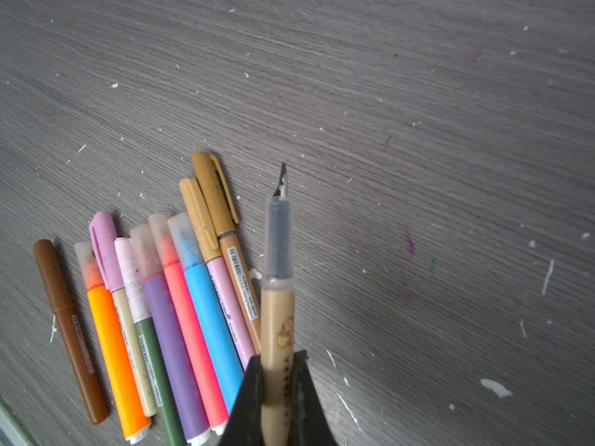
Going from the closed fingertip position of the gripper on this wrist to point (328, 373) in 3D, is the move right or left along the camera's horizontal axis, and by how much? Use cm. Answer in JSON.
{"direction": "right", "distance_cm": 2.6}

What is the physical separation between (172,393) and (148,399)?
18mm

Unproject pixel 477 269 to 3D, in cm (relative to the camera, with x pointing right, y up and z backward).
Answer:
(9.3, -2.3, -13.9)

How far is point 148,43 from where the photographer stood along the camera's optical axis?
199 mm

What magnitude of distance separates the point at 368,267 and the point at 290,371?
0.273 ft

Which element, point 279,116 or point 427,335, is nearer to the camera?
point 427,335

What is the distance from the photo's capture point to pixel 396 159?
15.3 cm

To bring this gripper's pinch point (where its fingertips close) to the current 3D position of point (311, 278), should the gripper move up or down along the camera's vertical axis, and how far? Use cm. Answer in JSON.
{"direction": "up", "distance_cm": 2.0}

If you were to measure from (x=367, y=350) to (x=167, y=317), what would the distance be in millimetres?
123

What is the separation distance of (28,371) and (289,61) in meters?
0.305

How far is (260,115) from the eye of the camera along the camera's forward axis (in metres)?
0.172

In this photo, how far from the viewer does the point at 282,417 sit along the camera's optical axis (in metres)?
0.074

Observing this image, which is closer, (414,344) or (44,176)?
(414,344)

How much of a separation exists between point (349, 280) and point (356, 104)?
102mm

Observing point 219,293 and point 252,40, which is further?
point 252,40

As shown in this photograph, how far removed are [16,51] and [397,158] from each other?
0.375 meters

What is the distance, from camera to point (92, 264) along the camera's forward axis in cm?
17.0

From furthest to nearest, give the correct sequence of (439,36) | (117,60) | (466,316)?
1. (117,60)
2. (439,36)
3. (466,316)

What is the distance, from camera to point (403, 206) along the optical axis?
149 millimetres

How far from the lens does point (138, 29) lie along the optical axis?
0.666 ft

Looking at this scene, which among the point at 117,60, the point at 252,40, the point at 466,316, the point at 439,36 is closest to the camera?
the point at 466,316

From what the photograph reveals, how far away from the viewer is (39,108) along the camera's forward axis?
0.708 ft

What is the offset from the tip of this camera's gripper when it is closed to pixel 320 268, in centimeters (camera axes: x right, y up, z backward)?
(2.2, 2.5, -6.0)

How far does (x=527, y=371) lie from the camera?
0.130 metres

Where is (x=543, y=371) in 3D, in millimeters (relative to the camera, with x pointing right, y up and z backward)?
(116, -66, -129)

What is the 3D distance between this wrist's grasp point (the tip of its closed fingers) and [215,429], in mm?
90

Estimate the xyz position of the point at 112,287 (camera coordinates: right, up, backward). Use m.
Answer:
(-0.130, -0.043, -0.165)
